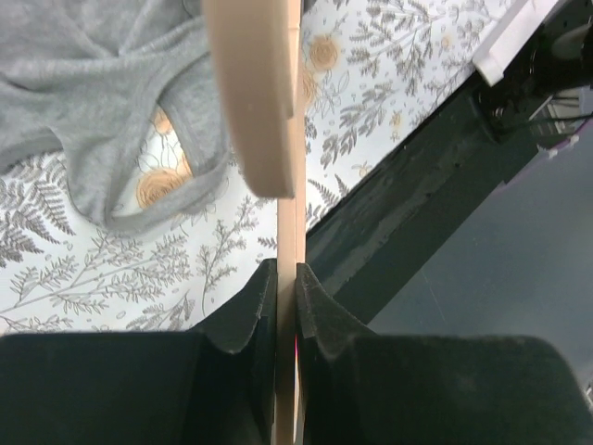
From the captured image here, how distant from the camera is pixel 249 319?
0.086m

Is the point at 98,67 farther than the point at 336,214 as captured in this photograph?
No

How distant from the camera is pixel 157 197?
0.296m

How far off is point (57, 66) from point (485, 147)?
1.371ft

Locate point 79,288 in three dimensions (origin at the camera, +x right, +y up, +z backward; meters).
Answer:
(-0.167, -0.050, -0.286)

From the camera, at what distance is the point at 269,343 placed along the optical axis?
3.90 inches

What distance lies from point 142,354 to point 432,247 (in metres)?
0.410

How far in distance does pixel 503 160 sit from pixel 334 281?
251 millimetres

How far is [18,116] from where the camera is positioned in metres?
0.255

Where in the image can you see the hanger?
(252, 93)

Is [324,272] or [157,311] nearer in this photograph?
[157,311]

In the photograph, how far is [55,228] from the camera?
0.274m

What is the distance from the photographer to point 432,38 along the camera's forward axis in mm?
362

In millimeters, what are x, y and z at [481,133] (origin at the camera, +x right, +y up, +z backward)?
(216, 103, -404)

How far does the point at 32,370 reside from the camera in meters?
0.031

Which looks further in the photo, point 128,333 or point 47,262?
point 47,262

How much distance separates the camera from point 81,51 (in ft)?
0.856

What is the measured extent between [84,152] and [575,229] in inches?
23.14
